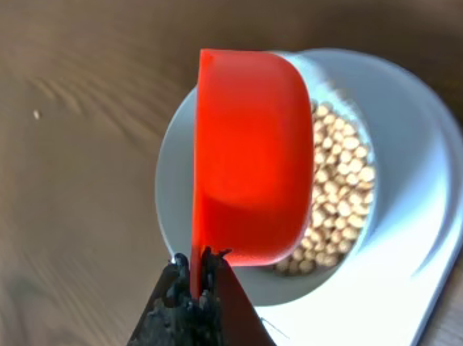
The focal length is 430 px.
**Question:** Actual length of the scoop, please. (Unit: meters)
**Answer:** 0.060 m or so.

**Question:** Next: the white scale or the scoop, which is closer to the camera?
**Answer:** The closer one is the scoop.

